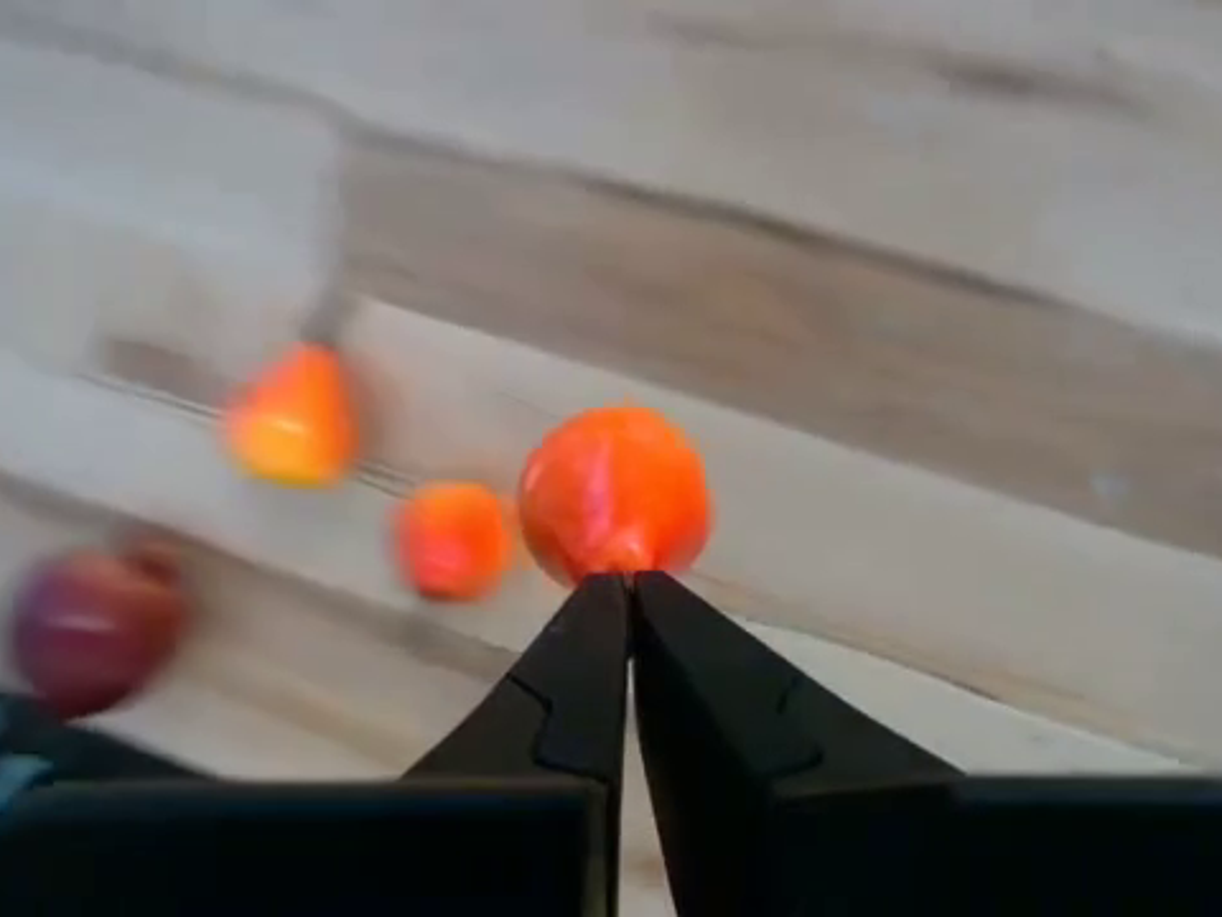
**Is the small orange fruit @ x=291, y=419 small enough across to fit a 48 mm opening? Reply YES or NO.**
YES

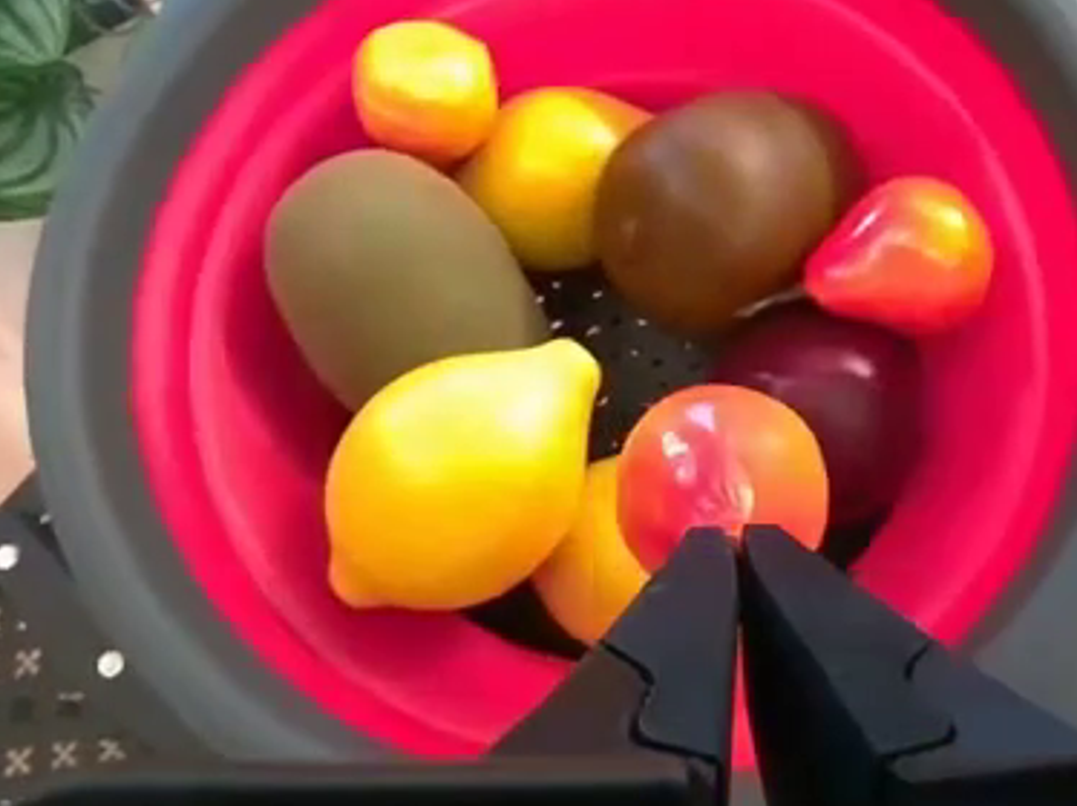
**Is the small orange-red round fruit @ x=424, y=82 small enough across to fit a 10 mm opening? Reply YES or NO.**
NO

